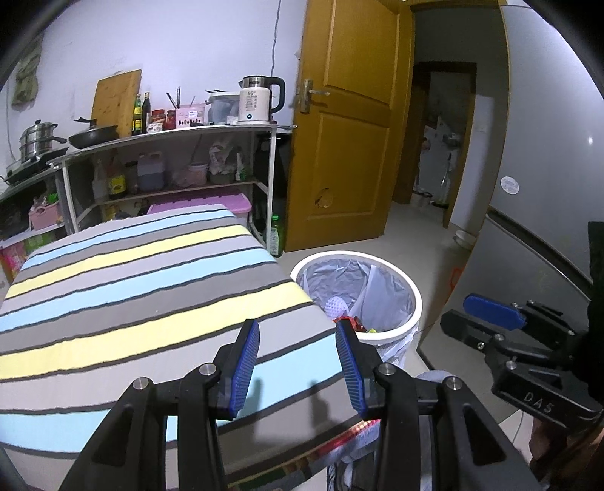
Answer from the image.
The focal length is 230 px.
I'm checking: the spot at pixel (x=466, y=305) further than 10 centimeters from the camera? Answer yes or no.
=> yes
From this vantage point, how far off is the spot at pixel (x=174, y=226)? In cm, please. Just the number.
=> 44
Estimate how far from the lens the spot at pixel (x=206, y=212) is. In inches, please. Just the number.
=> 20
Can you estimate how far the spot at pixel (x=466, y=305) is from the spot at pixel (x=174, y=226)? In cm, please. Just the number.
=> 51
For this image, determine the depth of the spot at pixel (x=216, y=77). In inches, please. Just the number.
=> 38
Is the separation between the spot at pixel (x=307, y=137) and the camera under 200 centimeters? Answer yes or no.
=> yes
